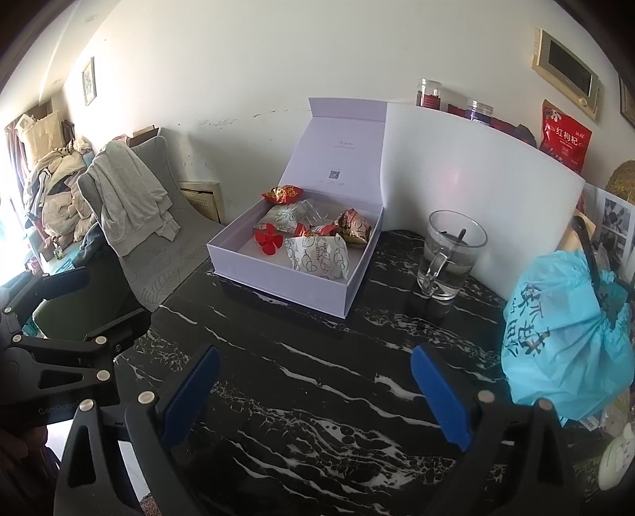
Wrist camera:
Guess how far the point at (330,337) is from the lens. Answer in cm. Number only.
29.6
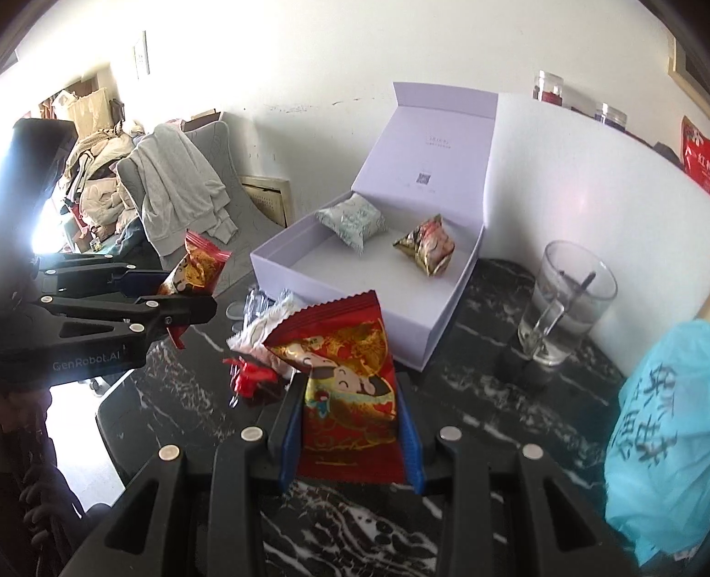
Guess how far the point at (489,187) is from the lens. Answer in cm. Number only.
34.5
